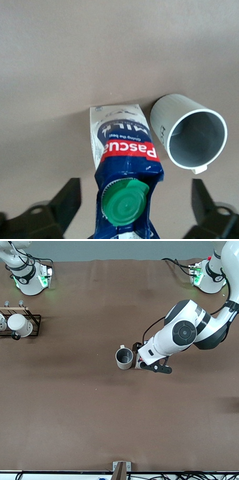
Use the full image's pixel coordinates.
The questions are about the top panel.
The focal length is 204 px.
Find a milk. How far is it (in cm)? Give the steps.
Pixel: (123, 165)
Edges: (95, 172), (163, 171)
Size in pixels = √((163 - 95)² + (172 - 171)²) = 68 px
True size ≈ 4.9 cm
Depth = focal length · true size / size in pixels = 204 · 4.9 / 68 = 14.7 cm
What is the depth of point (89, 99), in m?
0.302
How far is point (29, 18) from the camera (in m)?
0.253
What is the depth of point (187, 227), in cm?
43.7
